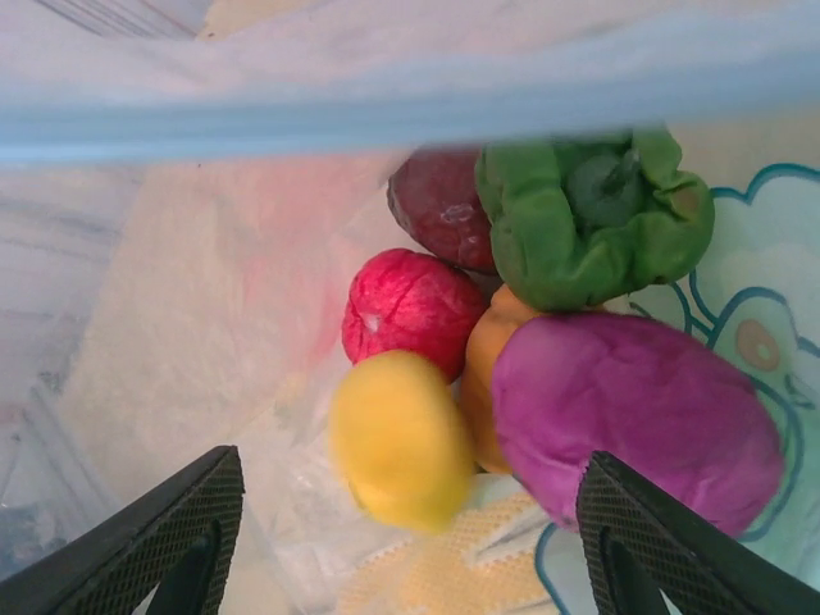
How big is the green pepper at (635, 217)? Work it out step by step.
True size ≈ 6.1 cm
Edge pixels: (490, 231), (714, 210)
Size in pixels = √((714 - 490)² + (231 - 210)²) = 225 px
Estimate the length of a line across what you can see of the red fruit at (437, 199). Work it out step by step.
True size ≈ 5.0 cm
Edge pixels: (431, 150), (445, 261)
Size in pixels = √((445 - 431)² + (261 - 150)²) = 112 px
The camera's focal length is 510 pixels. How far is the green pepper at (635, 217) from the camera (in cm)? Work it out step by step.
Distance from the camera = focal length · true size / size in pixels = 510 · 6.1 / 225 = 13.8 cm
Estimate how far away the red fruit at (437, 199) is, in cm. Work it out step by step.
Distance from the camera = focal length · true size / size in pixels = 510 · 5.0 / 112 = 22.8 cm
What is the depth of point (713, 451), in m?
0.12
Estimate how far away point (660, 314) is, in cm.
22.4
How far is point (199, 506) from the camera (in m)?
0.08
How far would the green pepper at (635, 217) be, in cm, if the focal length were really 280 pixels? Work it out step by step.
Distance from the camera = focal length · true size / size in pixels = 280 · 6.1 / 225 = 7.6 cm
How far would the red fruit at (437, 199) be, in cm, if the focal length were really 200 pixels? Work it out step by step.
Distance from the camera = focal length · true size / size in pixels = 200 · 5.0 / 112 = 8.9 cm
